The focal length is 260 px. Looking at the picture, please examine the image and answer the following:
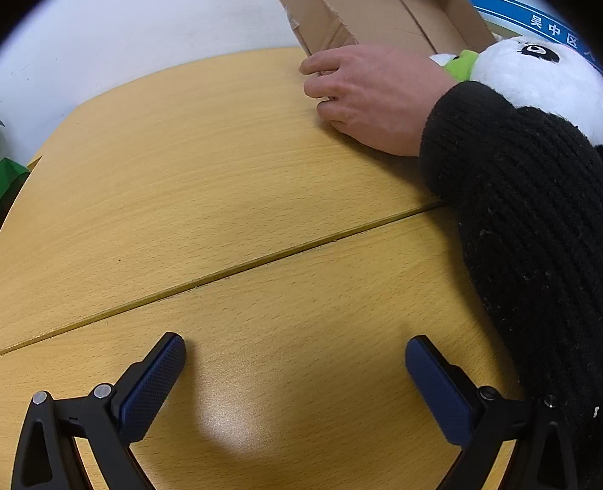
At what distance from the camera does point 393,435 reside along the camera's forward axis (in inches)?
3.43

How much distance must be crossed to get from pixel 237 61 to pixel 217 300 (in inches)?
24.03

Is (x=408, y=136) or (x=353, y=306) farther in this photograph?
(x=408, y=136)

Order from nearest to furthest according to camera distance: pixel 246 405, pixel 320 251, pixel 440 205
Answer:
pixel 246 405
pixel 320 251
pixel 440 205

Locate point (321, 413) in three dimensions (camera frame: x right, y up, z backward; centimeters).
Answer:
(0.9, -7.2, -9.5)

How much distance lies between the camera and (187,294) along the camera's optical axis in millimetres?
128

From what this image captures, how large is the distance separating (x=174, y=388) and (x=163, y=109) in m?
0.348

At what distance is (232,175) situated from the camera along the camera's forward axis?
18.4cm

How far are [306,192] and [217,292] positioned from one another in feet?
0.287

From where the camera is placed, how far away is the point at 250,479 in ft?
0.244

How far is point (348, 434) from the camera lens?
8.9 centimetres

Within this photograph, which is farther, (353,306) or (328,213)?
(328,213)

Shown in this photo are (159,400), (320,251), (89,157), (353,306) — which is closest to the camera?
(159,400)

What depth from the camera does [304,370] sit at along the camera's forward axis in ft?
0.349

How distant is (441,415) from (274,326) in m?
0.083

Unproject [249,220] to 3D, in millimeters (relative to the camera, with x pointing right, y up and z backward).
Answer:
(-31, 15, -156)

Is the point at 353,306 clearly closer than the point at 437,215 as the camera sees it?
Yes

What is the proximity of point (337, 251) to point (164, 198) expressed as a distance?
127 mm

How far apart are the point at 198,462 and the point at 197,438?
0.47 inches

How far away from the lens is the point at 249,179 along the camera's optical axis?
181mm

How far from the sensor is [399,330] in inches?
4.64

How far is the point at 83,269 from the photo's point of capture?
0.422 ft

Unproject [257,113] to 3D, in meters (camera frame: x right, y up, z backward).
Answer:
(-0.048, 0.146, -0.262)
